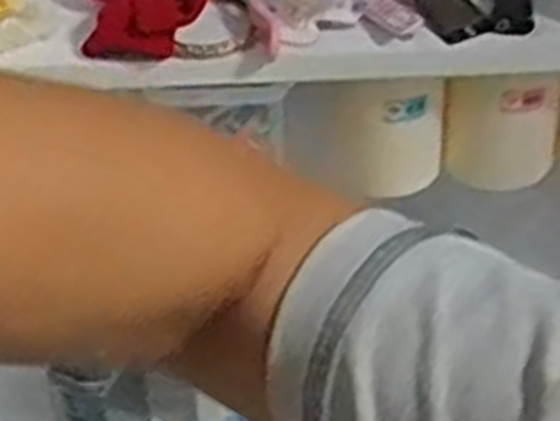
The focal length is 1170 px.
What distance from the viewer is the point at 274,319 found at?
27.9 cm

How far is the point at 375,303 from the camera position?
27.3 centimetres

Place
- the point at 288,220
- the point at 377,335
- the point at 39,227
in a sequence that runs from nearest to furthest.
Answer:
the point at 39,227, the point at 377,335, the point at 288,220

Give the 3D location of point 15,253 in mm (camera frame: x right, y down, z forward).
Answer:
(-56, 9, 242)

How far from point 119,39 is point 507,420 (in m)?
0.392

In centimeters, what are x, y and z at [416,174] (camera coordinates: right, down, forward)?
(8.0, -2.1, 69.9)

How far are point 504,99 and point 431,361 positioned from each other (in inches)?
16.06

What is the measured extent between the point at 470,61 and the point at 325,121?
0.275ft

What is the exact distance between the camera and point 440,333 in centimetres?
26.9

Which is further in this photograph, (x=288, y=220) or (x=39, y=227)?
(x=288, y=220)

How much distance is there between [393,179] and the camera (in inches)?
27.54

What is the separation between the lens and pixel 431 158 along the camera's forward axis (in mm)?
693

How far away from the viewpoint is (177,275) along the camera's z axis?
0.878 feet

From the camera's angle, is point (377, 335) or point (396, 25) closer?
point (377, 335)

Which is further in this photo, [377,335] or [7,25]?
[7,25]

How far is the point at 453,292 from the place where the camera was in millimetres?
278

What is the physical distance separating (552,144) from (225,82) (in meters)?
0.200

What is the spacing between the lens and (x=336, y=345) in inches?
10.74

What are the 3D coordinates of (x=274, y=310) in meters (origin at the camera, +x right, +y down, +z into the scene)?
(-0.001, 0.024, 0.279)

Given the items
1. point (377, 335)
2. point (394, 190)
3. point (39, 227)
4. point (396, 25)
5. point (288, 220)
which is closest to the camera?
point (39, 227)

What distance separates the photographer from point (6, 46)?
24.07 inches

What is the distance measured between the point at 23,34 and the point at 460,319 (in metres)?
0.403

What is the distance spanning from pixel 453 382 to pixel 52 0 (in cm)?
43.8
